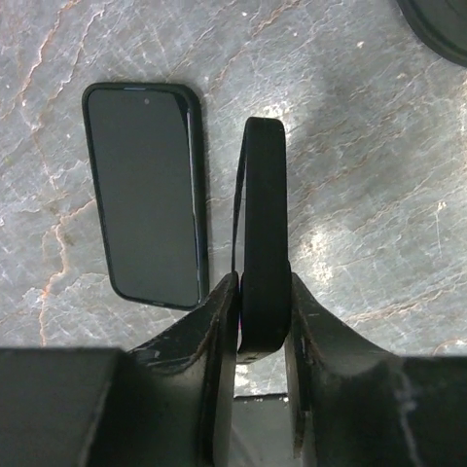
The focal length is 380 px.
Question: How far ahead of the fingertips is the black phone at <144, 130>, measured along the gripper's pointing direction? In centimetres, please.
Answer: About 11.3 cm.

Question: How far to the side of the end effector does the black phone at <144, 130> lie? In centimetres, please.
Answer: Roughly 7.1 cm to the left for the black phone at <144, 130>.

